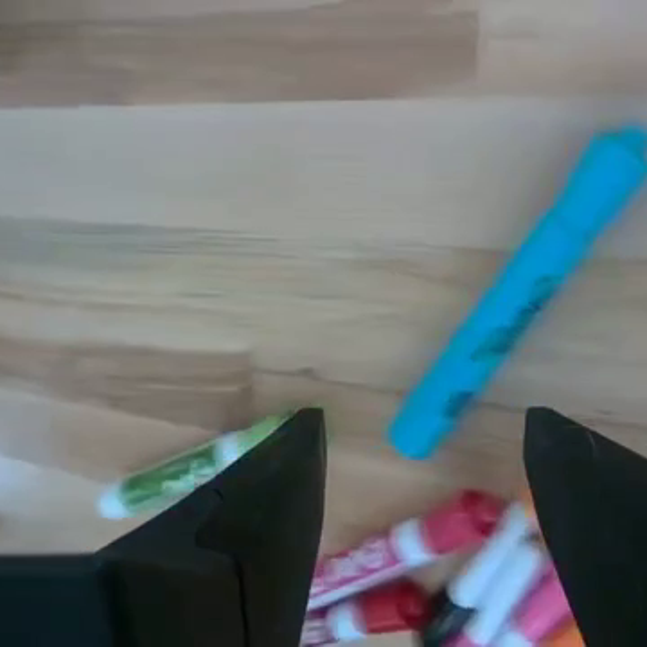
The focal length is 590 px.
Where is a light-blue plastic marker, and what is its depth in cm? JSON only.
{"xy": [611, 169], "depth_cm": 14.6}
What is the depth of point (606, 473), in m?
0.077
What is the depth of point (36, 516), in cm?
32.0
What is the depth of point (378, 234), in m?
0.191
